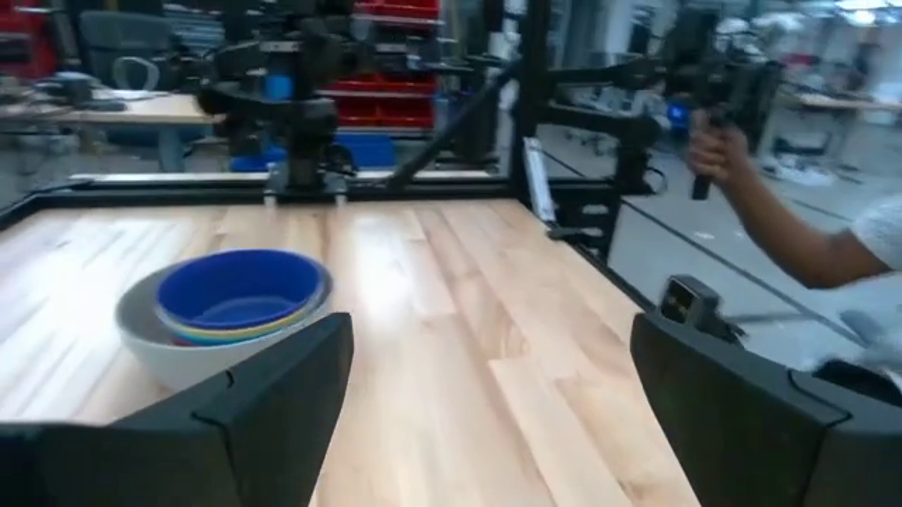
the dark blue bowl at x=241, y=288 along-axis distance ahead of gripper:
0.281m
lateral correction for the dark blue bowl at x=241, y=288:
left
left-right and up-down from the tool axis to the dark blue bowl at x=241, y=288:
left: 0.205m and down: 0.111m
